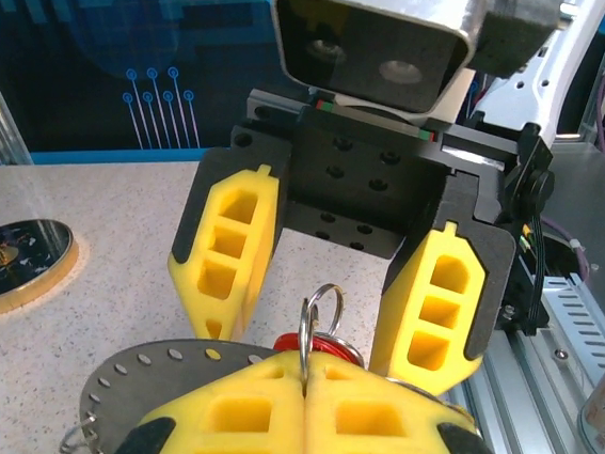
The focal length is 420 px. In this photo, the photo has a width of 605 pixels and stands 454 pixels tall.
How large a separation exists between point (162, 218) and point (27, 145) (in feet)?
1.444

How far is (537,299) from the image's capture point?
37.3cm

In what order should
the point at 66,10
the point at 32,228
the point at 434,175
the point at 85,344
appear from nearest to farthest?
the point at 434,175 → the point at 85,344 → the point at 32,228 → the point at 66,10

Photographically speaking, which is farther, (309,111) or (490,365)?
(490,365)

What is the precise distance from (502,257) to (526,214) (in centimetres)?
27.2

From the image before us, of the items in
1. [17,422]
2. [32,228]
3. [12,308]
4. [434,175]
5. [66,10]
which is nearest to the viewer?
[434,175]

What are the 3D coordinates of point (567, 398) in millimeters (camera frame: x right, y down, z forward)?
(202, 131, 315)

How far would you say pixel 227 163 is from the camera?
13.2cm

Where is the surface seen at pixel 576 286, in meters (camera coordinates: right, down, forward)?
(0.271, 0.059, 0.408)

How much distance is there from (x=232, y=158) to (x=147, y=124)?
2.228 feet

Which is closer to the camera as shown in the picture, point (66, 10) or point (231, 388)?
point (231, 388)

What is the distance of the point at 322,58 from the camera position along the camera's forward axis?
0.338 feet

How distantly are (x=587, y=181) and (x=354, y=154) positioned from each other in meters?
0.569

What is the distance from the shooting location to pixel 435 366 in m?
0.119

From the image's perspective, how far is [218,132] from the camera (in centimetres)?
73.8

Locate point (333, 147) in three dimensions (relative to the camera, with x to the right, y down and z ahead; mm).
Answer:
(10, -26, 139)

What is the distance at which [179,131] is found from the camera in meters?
0.743

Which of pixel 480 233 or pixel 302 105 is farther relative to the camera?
pixel 302 105

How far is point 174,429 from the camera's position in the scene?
61mm

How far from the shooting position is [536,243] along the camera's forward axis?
0.405 metres

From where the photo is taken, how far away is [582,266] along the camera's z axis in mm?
427

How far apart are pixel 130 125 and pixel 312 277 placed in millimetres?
500

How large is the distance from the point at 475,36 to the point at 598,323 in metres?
0.391
